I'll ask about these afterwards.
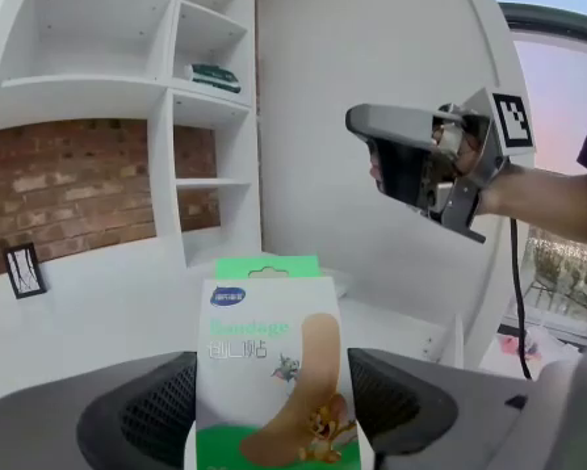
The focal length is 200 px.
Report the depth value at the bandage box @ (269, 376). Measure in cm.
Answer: In camera coordinates, the bandage box @ (269, 376) has a depth of 7.0 centimeters.
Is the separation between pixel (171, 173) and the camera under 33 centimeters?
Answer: No
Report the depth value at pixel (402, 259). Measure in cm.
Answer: In this image, the depth of pixel (402, 259) is roughly 76.5 centimeters.
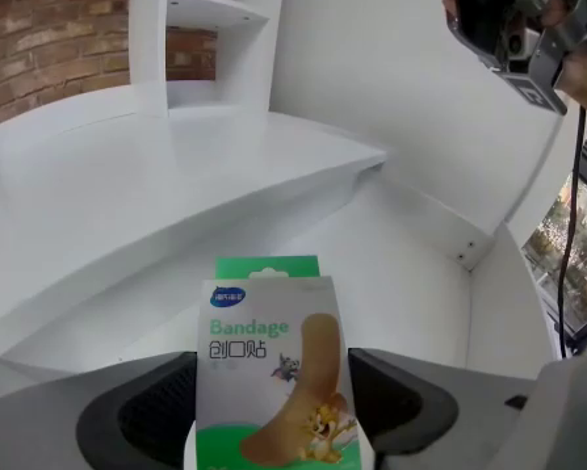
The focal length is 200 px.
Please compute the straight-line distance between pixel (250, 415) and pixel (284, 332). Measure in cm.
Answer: distance from pixel (250, 415) to pixel (284, 332) is roughly 4.4 centimeters
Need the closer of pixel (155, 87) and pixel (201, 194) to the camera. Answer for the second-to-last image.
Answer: Of pixel (201, 194) and pixel (155, 87), the one nearer the lens is pixel (155, 87).
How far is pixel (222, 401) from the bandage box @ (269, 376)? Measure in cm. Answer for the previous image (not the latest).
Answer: The vector from pixel (222, 401) to the bandage box @ (269, 376) has a length of 2.2 centimeters.
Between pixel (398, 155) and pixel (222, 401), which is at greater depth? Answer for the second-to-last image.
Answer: Measured from the camera, the farther of pixel (398, 155) and pixel (222, 401) is pixel (398, 155).
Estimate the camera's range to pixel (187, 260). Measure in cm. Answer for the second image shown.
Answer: The depth of pixel (187, 260) is 14.2 centimeters.
